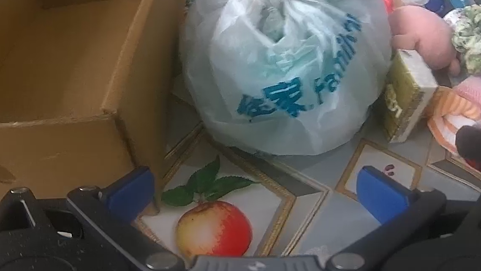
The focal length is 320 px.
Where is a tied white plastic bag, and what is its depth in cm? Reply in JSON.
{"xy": [286, 69], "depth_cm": 23.6}
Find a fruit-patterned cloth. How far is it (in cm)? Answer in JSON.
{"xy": [210, 226], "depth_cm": 23.1}
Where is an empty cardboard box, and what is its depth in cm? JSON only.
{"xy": [42, 61], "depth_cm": 36.2}
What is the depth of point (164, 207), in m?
0.243
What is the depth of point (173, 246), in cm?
22.1
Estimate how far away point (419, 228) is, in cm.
7.4
